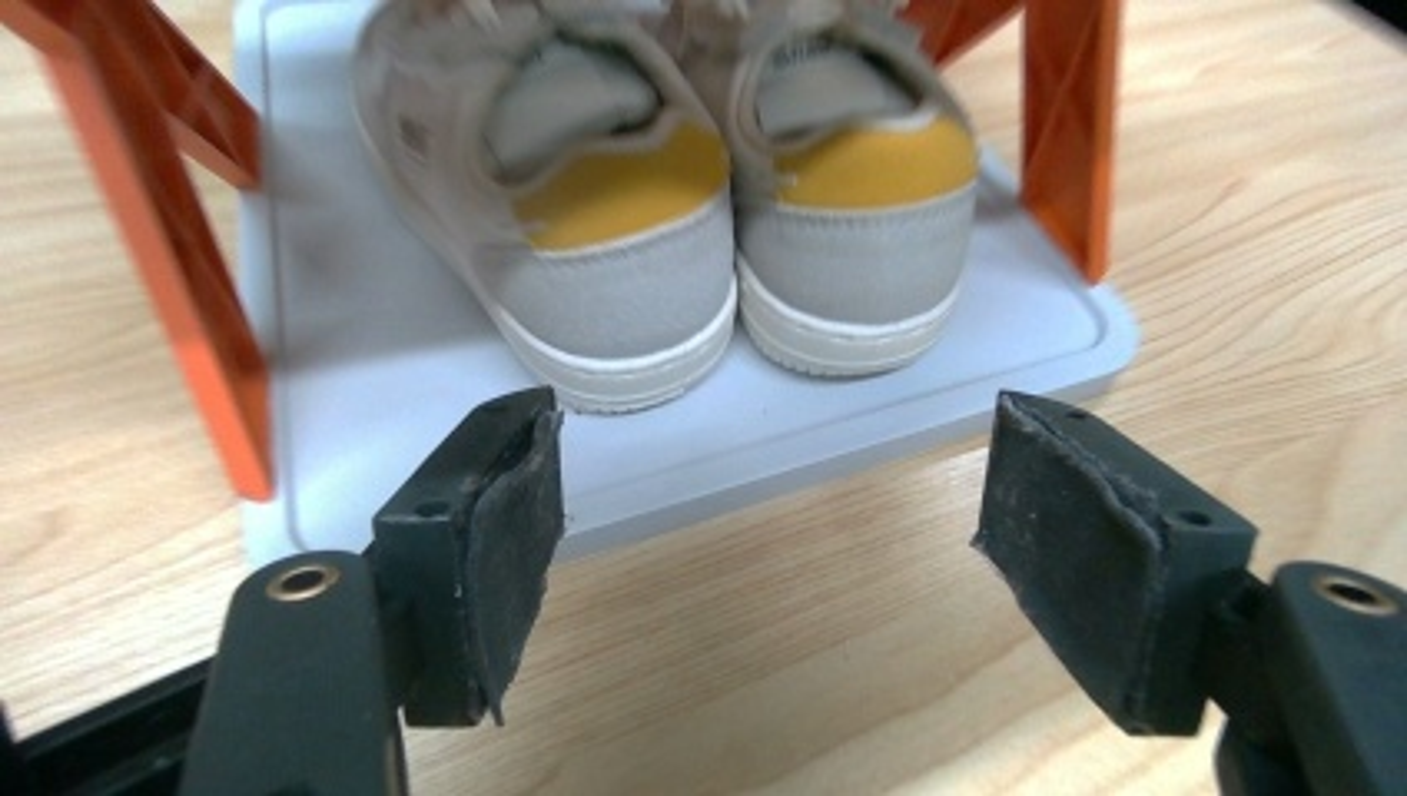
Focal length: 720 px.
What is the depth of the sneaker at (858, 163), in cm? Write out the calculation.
Actual size ≈ 5.3 cm
Opposite edges: (736, 199), (972, 131)
Apparent size = √((972 - 736)² + (199 - 131)²) = 246 px
Depth = focal length × actual size / apparent size = 720 × 5.3 / 246 = 15.5 cm
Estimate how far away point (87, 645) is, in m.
0.154
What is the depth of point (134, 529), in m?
0.168
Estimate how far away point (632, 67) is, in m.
0.171
